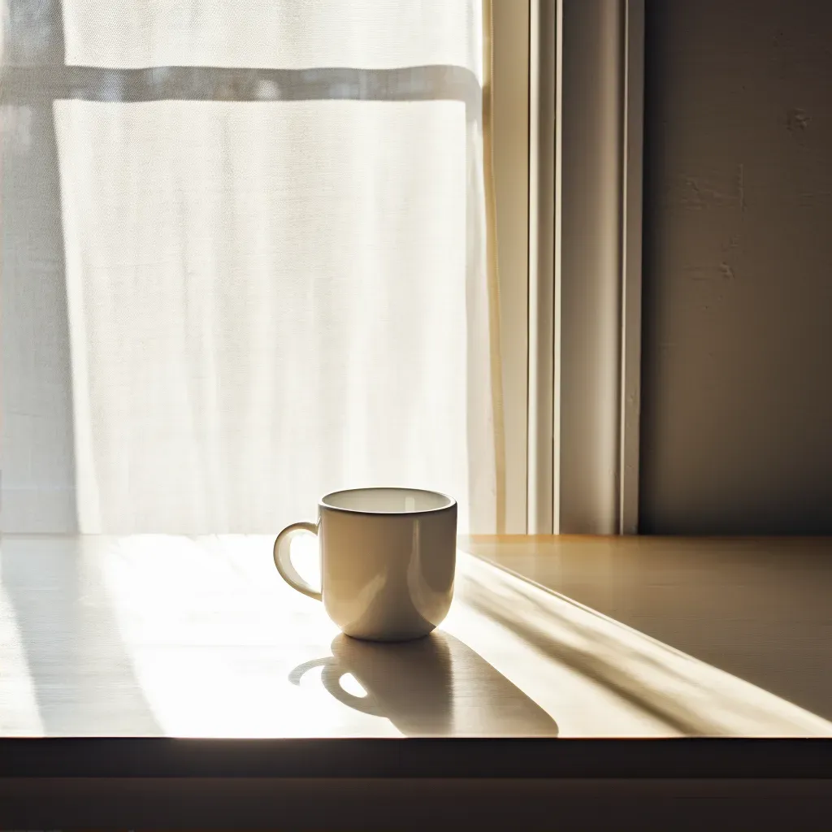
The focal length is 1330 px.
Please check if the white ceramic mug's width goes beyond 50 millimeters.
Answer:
Yep
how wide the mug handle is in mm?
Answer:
Edge to edge, the mug handle spans 32 millimeters.
